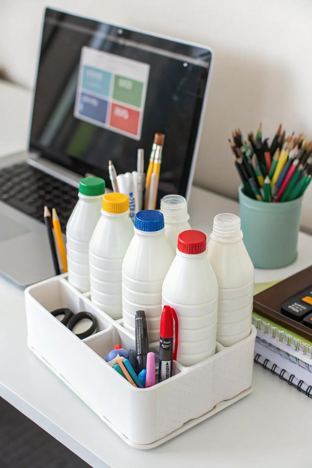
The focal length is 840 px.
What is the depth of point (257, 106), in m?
1.380
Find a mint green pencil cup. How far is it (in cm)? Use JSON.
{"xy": [270, 230], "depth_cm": 118.5}
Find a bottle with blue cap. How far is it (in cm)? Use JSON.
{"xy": [146, 271], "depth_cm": 94.1}
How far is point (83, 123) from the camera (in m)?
1.553
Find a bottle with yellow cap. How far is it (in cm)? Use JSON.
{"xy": [109, 253], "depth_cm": 98.9}
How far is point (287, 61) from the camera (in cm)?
130.0
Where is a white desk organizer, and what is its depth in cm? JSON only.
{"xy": [114, 389], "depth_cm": 93.5}
